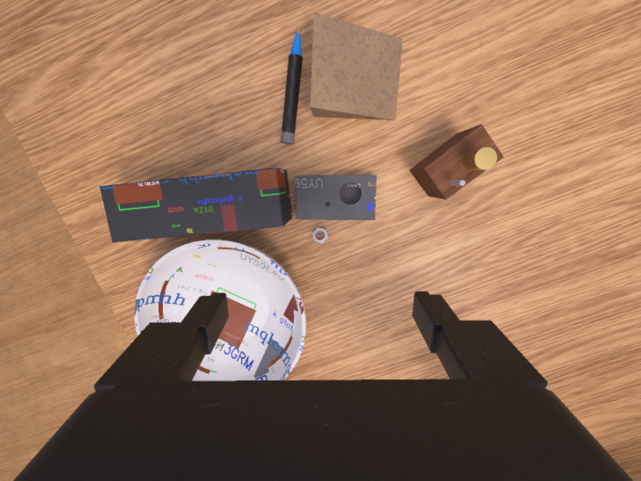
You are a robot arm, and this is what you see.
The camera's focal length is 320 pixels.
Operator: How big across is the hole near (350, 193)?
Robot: around 23 mm
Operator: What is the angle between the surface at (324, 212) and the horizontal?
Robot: around 0 deg
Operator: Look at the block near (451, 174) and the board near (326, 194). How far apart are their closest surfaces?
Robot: around 37 mm
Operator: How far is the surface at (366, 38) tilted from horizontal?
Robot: around 28 deg
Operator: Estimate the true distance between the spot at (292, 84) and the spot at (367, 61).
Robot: around 75 mm
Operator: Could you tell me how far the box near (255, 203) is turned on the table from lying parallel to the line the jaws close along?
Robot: around 5 deg
